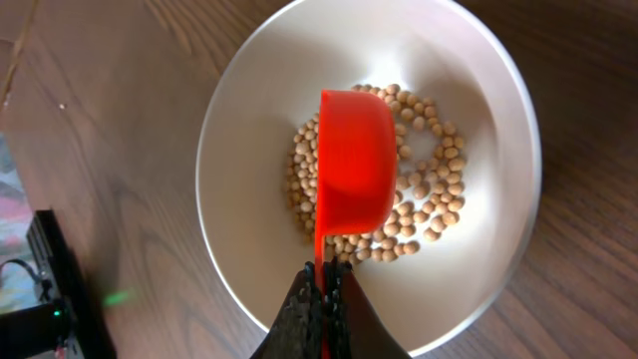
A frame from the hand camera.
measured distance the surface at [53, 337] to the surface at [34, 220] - 216 mm.
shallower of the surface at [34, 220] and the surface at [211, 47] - The surface at [211, 47].
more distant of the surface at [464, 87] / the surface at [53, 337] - The surface at [53, 337].
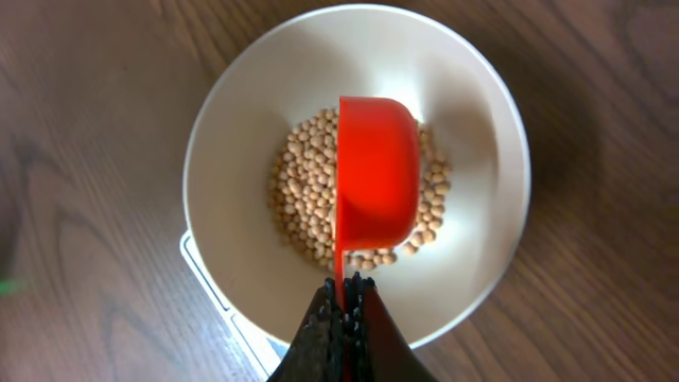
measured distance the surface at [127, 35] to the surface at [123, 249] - 209 mm.
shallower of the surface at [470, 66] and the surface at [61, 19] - The surface at [470, 66].
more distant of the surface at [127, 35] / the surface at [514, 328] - The surface at [127, 35].
